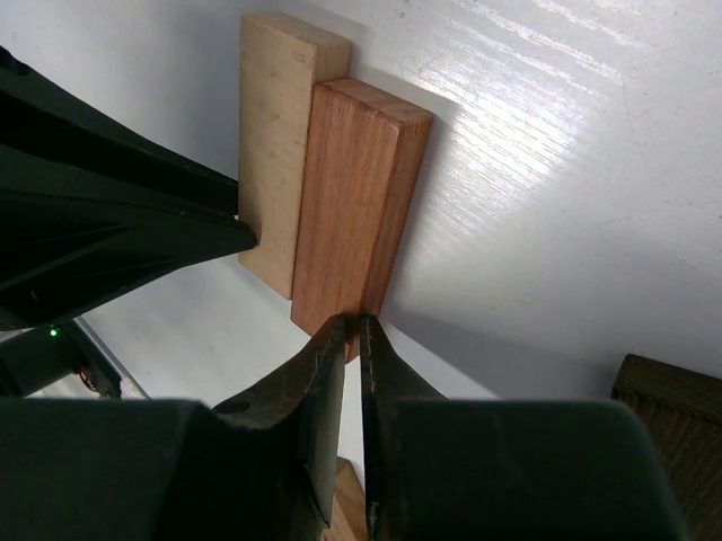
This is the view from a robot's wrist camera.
(1) Which one's further back, the spot at pixel (689, 373) or the spot at pixel (549, 353)? Format: JSON
Solution: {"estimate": "spot at pixel (549, 353)"}
(2) Which is nearer in depth, the spot at pixel (579, 173) or the spot at pixel (413, 260)? Format: JSON
Solution: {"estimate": "spot at pixel (579, 173)"}
(3) Of the spot at pixel (410, 80) and the spot at pixel (632, 85), which sits deeper in the scene? Format: JSON
Solution: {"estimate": "spot at pixel (410, 80)"}
